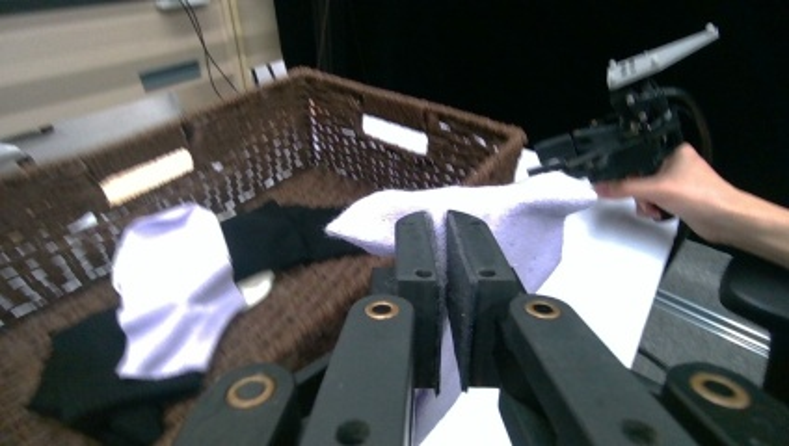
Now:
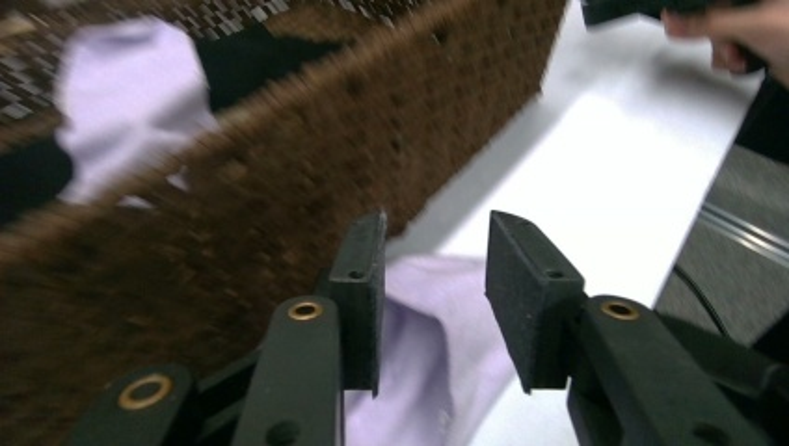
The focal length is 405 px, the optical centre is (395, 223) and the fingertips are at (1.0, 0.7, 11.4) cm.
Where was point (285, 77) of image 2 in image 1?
[294, 245]
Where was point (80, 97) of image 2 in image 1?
[130, 276]
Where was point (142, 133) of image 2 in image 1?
[181, 309]
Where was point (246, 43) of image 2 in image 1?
[259, 216]
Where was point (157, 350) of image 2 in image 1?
out of view
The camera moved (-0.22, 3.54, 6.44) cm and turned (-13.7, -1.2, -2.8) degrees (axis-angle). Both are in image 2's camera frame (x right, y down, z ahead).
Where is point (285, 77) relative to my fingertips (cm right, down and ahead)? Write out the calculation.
In image 1: (294, 245)
Lens distortion: small
Without the rotation = (294, 245) rotated by (13.7, 1.2, 2.8) degrees = (303, 143)
Shift in y = 143 - 77 = 66 px
Pixels from centre = 143 - 223 = -80 px
Depth = (focal length · move down - pixels from centre · move ahead) / shift = (405 · 3.54 - (-80) · 6.44) / 66 = (1433.7 - (-515.2)) / 66 = 1948.9 / 66 = 29.5 cm
Right of the camera = (x - centre x) · depth / focal length = (285 - 395) · 29.5 / 405 = -8.0 cm
Down from the camera = (y - centre y) · depth / focal length = (77 - 223) · 29.5 / 405 = -10.6 cm
From the fingertips = (right, down, depth) - fingertips = (-8.0, -10.6, 29.5) - (1.0, 0.7, 11.4) = (-9.0, -11.3, 18.1) cm
Between the fingers? no
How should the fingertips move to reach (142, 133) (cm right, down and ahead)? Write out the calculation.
In image 1: (181, 309)
Lens distortion: small
Without the rotation = (181, 309) rotated by (13.7, 1.2, 2.8) degrees = (194, 201)
Shift in y = 201 - 133 = 68 px
Pixels from centre = 201 - 223 = -22 px
Depth = (focal length · move down - pixels from centre · move ahead) / shift = (405 · 3.54 - (-22) · 6.44) / 68 = (1433.7 - (-141.68)) / 68 = 1575.38 / 68 = 23.2 cm
Right of the camera = (x - centre x) · depth / focal length = (142 - 395) · 23.2 / 405 = -14.5 cm
Down from the camera = (y - centre y) · depth / focal length = (133 - 223) · 23.2 / 405 = -5.2 cm
From the fingertips = (right, down, depth) - fingertips = (-14.5, -5.2, 23.2) - (1.0, 0.7, 11.4) = (-15.5, -5.9, 11.8) cm
Between the fingers? no
